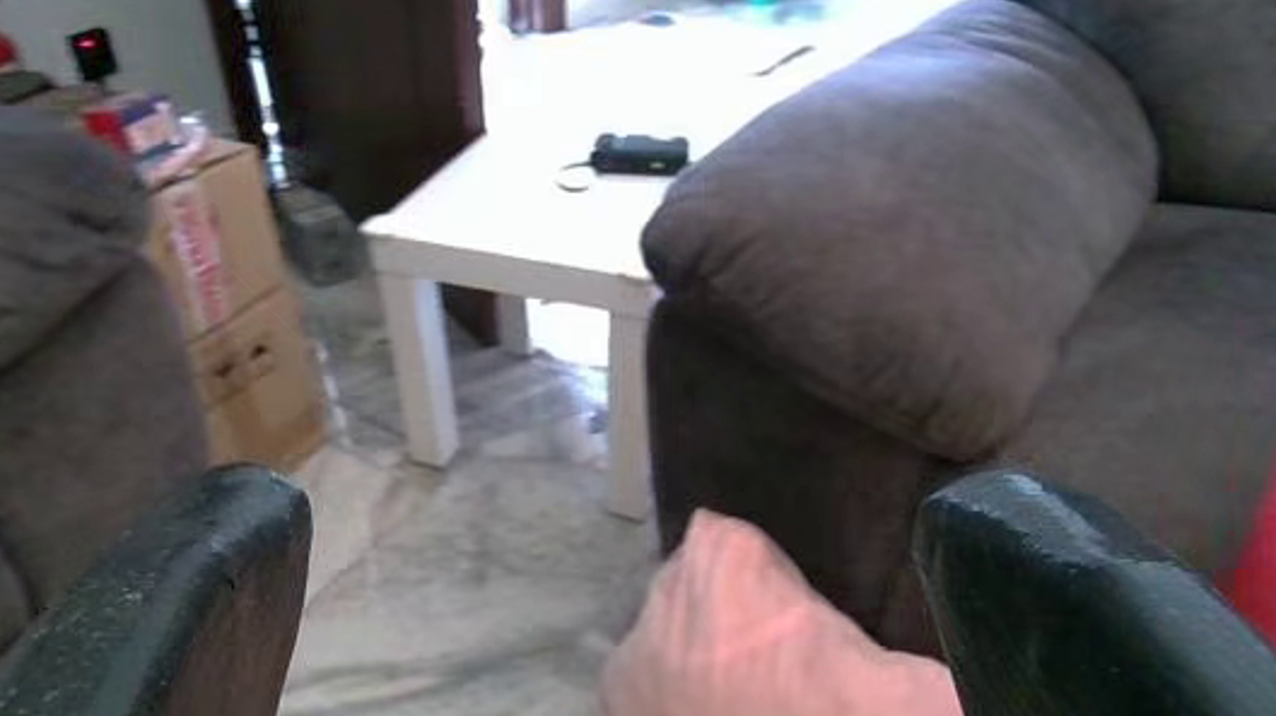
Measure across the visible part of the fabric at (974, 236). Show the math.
Physical size ≈ 24.9 cm
Edge pixels: (779, 106), (1082, 308)
Size in pixels = √((1082 - 779)² + (308 - 106)²) = 364 px
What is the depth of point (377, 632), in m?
1.011
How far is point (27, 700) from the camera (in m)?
0.061
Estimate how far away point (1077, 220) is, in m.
0.701
